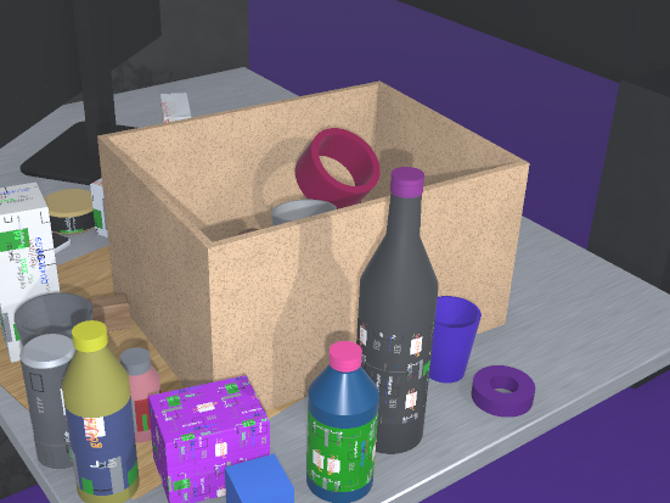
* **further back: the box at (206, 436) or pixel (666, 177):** pixel (666, 177)
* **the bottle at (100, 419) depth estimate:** 83.8 cm
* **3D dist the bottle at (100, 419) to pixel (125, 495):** 10.1 cm
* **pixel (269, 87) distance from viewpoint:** 188.5 cm
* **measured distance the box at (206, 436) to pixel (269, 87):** 113.6 cm
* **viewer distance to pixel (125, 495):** 89.5 cm
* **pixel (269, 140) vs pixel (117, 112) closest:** pixel (269, 140)
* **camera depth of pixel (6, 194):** 103.3 cm
